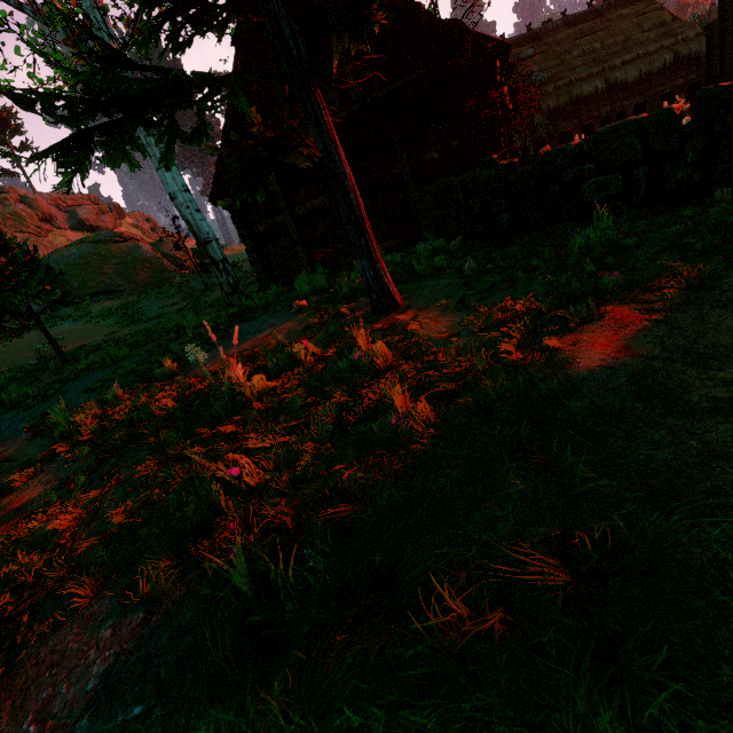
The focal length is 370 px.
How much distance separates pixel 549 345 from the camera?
2631mm

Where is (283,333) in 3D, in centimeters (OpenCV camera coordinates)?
(-132, -52, 584)

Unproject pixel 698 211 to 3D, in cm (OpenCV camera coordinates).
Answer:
(348, -163, 384)

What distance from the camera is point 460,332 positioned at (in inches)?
143

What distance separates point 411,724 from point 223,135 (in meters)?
13.3

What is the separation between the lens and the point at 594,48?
21.0 meters

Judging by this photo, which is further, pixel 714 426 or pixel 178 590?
pixel 178 590

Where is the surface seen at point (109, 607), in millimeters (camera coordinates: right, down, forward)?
(-1428, 1339, 2035)

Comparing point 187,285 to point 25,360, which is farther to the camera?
point 187,285

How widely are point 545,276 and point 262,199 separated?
4709 mm

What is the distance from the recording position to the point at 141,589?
1.96 metres

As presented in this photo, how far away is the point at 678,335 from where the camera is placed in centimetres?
233

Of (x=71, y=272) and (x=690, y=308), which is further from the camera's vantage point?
(x=71, y=272)

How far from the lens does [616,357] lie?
7.65 feet

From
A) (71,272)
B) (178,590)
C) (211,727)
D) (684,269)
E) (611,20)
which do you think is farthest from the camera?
(71,272)

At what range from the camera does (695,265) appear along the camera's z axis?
3102mm

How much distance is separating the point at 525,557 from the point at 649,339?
1.82 m

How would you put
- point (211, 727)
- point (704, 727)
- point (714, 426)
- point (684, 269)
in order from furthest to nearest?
point (684, 269) > point (714, 426) > point (211, 727) > point (704, 727)

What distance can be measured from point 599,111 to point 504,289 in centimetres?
2467

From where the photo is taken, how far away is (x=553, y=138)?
2111 cm

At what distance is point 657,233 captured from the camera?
3908mm

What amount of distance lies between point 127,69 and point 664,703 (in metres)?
5.08

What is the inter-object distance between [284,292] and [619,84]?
76.8 feet
